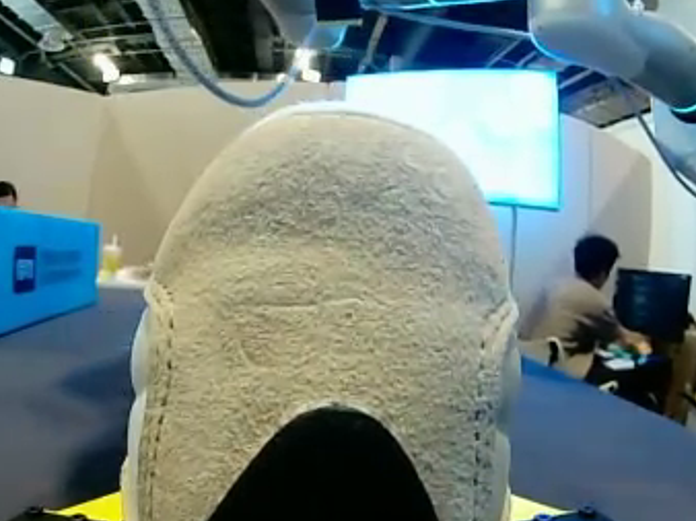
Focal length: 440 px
What is the depth value of the point at (x=412, y=87)?
About 1.98 m from the camera.

Of the point at (x=180, y=165) and the point at (x=604, y=279), which sits deeper in the scene?
The point at (x=180, y=165) is more distant.

between the point at (x=544, y=462) and the point at (x=79, y=204) which is further from camera
The point at (x=79, y=204), by depth.

In this picture, how far from the camera is the point at (x=620, y=174)?
The depth is 2.47 m.

What's the camera's distance to the point at (x=85, y=270)?
0.61 m from the camera.

Please determine how far apart the point at (x=604, y=279) and the point at (x=544, y=462) are.
approx 1.95 m

